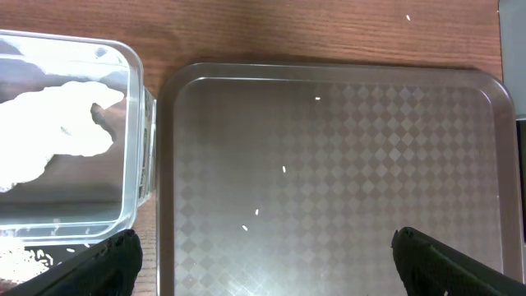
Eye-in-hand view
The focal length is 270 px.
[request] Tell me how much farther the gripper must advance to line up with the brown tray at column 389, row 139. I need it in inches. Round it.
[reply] It's 8 in.
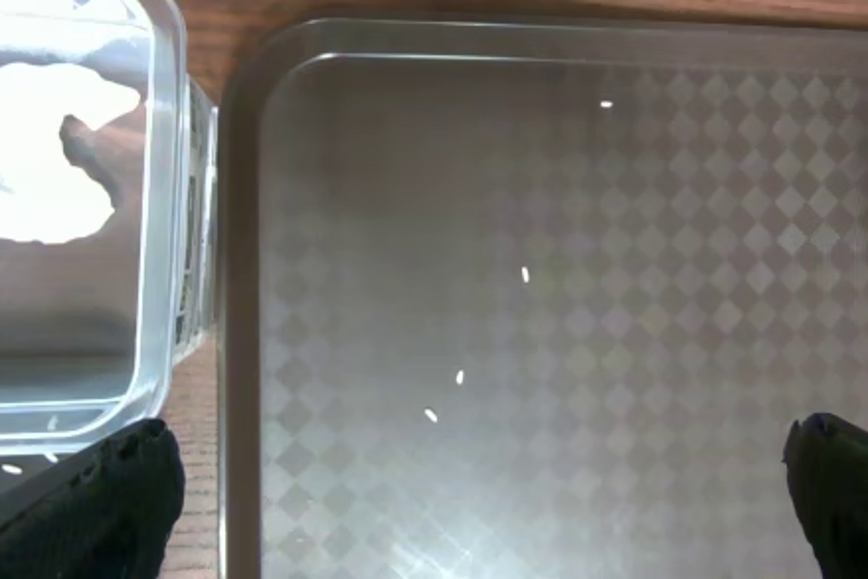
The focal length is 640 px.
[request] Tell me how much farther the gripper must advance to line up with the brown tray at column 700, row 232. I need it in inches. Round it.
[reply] It's 8 in.
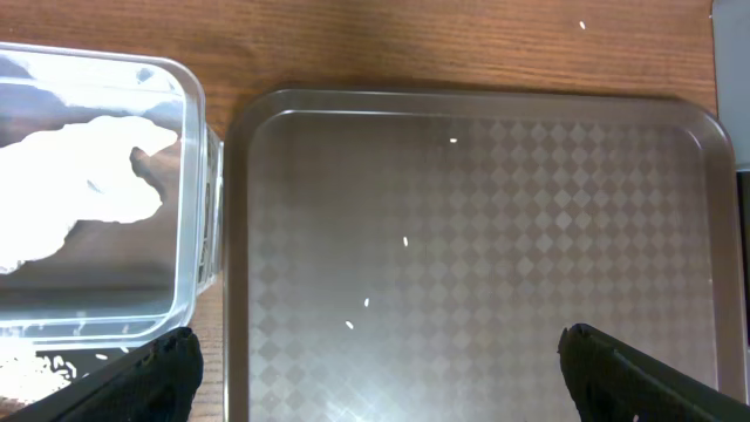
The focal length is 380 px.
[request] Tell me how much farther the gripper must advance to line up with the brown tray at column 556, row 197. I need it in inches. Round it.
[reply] It's 8 in.
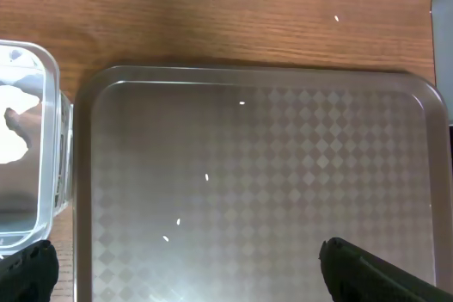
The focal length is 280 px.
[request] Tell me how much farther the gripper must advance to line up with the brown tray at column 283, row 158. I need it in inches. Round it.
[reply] It's 8 in.
